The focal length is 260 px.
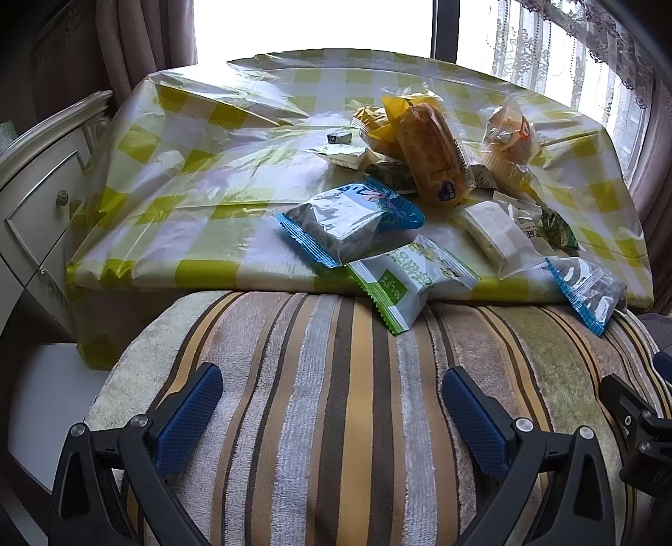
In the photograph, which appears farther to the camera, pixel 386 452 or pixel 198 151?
pixel 198 151

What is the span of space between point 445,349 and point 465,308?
51 mm

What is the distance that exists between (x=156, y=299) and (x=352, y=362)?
18.1 cm

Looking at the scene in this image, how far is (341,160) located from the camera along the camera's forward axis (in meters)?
0.256

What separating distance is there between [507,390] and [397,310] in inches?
2.89

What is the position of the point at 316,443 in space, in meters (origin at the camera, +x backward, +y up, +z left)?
(-0.079, -0.060, 0.007)

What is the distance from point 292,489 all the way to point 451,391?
72 millimetres

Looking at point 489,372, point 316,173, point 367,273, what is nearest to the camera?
point 489,372

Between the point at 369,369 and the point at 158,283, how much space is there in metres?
0.177

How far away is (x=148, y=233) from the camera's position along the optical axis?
21.2cm

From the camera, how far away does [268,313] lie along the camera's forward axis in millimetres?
142

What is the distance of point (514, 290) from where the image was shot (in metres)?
0.167

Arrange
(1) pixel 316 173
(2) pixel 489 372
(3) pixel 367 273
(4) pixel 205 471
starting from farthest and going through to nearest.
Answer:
(1) pixel 316 173, (3) pixel 367 273, (2) pixel 489 372, (4) pixel 205 471

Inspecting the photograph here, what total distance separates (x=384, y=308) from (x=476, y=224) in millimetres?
118

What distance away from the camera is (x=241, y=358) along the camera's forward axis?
0.367 ft

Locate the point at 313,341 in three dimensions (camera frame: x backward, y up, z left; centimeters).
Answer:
(-12.1, -3.3, 1.1)

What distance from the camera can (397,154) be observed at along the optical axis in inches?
9.08

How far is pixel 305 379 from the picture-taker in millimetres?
103

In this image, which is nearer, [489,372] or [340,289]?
[489,372]

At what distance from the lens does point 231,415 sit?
0.290 feet

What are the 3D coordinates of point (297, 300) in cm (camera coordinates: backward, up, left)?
(-15.8, -1.7, 2.3)

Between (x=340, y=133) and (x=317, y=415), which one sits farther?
(x=340, y=133)

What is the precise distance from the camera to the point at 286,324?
0.435 ft
